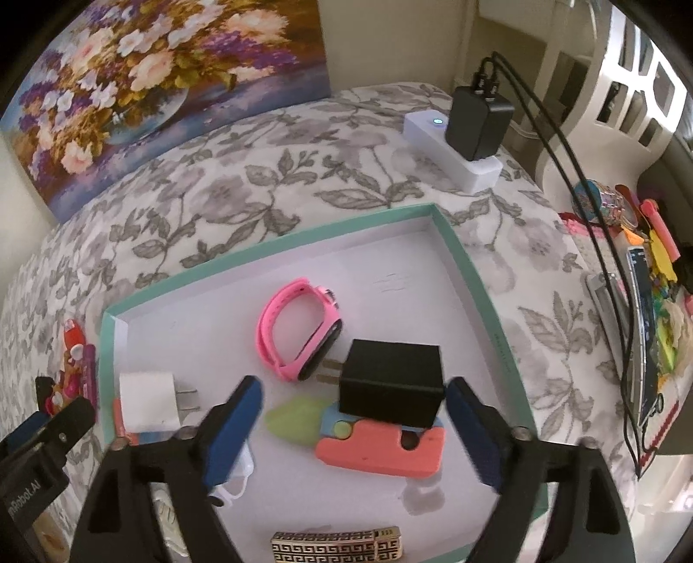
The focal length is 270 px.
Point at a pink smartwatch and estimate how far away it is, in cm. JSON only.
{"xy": [314, 351], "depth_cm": 15.0}
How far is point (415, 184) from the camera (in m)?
0.226
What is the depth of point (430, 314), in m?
0.177
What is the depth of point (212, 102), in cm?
25.9
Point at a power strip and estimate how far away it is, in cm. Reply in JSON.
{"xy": [424, 127], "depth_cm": 22.4}
